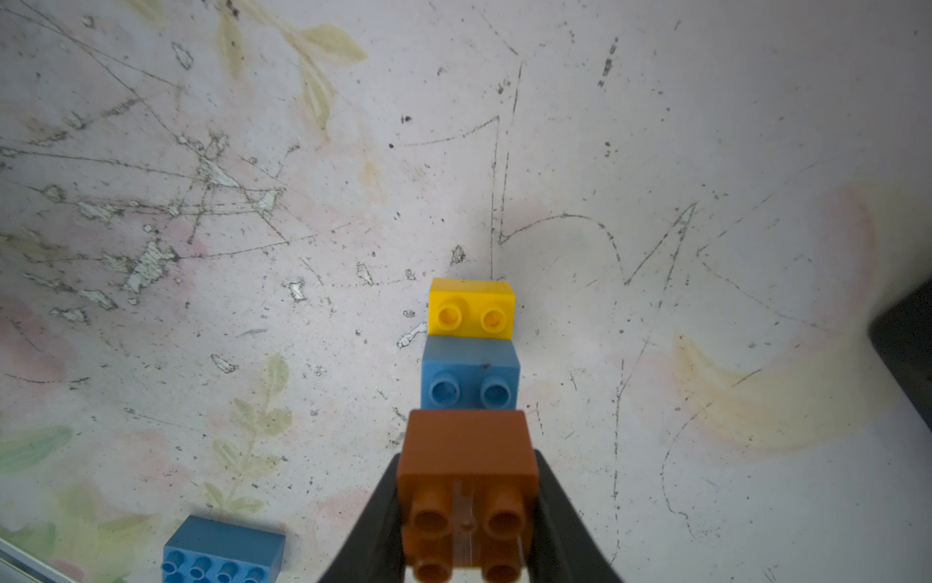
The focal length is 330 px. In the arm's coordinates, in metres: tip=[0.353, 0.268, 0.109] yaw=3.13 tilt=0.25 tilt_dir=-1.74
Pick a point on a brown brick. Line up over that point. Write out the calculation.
Brown brick: pixel (466, 444)
Going straight down, the gripper lands at: (463, 473)
Gap right in the picture ≈ 0.000 m
Gap up in the picture ≈ 0.018 m
Picture right, in the arm's axes = (cos(yaw), sin(yaw)) = (cos(3.13), sin(3.13)) = (-1.000, 0.012)
Picture up, in the arm's axes = (-sin(yaw), cos(yaw)) = (-0.012, -1.000)
Move = gap right * picture right + gap up * picture up = 0.000 * (-1.000, 0.012) + 0.018 * (-0.012, -1.000) = (0.000, -0.018) m
Goal = tip + move = (0.353, 0.268) + (0.000, -0.018) = (0.353, 0.250) m
Distance to move = sqrt(0.000^2 + (-0.018)^2) = 0.018 m
Lined up already (within 0.02 m)? 0.018 < 0.02, so yes
